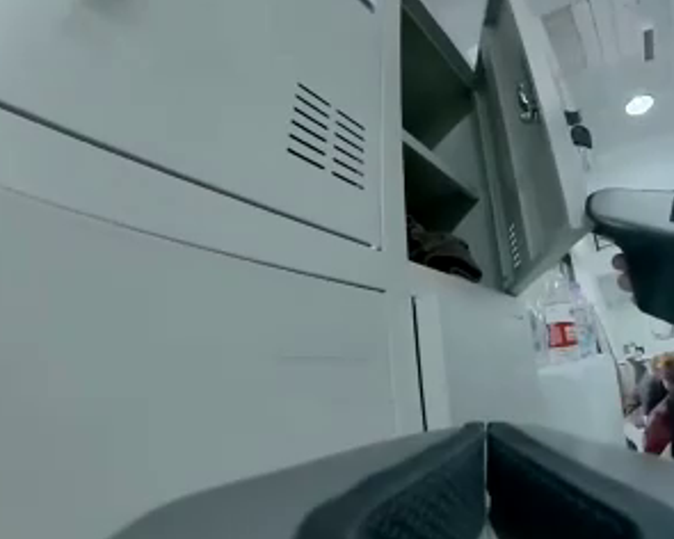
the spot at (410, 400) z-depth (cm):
23
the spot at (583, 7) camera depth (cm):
280
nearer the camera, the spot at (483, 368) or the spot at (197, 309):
spot at (197, 309)
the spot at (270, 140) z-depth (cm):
21
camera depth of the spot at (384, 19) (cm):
34
